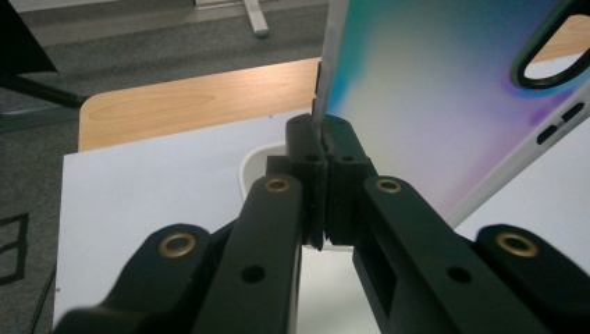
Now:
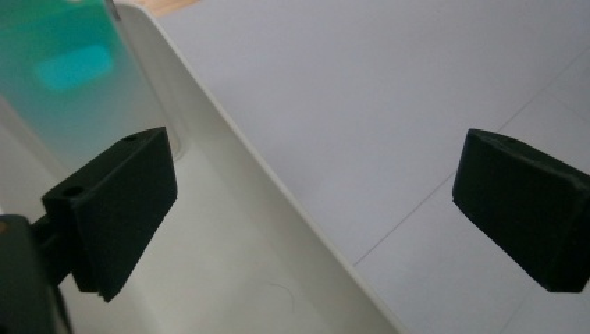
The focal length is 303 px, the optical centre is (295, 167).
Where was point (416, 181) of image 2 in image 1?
out of view
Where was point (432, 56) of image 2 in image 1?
out of view
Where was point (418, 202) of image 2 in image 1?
out of view
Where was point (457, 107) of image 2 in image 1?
out of view
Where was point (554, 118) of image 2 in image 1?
out of view
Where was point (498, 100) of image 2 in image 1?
out of view
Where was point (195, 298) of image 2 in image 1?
out of view
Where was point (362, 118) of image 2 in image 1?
hidden
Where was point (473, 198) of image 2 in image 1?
on the gripper
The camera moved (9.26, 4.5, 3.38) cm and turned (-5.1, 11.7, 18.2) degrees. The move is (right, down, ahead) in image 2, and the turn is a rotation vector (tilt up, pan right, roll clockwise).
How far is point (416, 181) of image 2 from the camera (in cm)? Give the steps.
Match in image 1: out of view, so can't triangulate
Depth ≈ 24.5 cm
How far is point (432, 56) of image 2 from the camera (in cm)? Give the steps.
Match in image 1: out of view, so can't triangulate
Depth ≈ 31.7 cm
